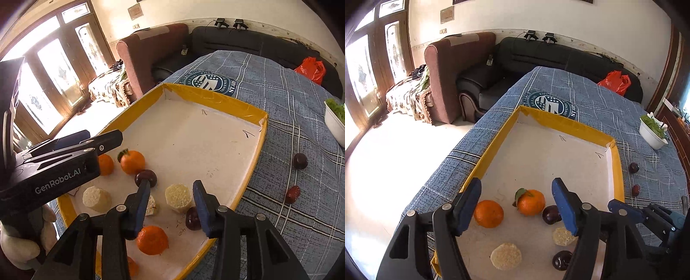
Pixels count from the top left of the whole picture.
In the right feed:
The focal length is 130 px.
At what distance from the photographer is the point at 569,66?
1.14m

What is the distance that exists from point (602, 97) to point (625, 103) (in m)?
0.16

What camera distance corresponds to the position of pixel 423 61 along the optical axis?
184.0 cm

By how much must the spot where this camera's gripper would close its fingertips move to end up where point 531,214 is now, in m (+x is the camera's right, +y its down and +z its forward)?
(0.018, 0.056, 0.023)

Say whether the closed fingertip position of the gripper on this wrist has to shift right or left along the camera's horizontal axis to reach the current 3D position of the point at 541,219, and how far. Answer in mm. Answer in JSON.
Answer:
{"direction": "right", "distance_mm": 35}

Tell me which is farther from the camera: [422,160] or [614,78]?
[422,160]

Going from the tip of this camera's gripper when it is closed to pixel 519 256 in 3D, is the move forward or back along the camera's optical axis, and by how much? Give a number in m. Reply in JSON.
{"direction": "back", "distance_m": 0.023}

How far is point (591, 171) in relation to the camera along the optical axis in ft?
0.74

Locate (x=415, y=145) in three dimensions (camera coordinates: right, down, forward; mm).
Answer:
(-1099, 7, 1127)

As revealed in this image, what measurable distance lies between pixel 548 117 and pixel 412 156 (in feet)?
4.52

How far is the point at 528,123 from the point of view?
284 mm

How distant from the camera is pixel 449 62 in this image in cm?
88.4

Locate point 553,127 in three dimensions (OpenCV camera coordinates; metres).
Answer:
(0.081, -0.038, 0.279)

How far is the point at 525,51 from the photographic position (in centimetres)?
119.3

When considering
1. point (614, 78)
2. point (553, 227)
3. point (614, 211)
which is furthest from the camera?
point (614, 78)

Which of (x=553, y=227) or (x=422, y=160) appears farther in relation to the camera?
(x=422, y=160)

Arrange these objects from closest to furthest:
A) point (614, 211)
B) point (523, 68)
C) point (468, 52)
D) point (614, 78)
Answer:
point (614, 211) → point (614, 78) → point (468, 52) → point (523, 68)

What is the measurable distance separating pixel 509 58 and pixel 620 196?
1559 mm

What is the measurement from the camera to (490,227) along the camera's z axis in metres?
0.14

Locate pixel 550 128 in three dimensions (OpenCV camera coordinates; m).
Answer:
(0.073, -0.037, 0.282)

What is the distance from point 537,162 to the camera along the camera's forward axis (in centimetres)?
22.7

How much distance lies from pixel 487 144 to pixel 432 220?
0.18 metres

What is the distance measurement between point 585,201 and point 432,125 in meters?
1.64

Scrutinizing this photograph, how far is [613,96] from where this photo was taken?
0.48m

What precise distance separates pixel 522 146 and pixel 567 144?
0.321 ft

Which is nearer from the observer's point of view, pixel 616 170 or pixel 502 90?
pixel 616 170

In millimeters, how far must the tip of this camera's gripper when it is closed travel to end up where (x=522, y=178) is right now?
78
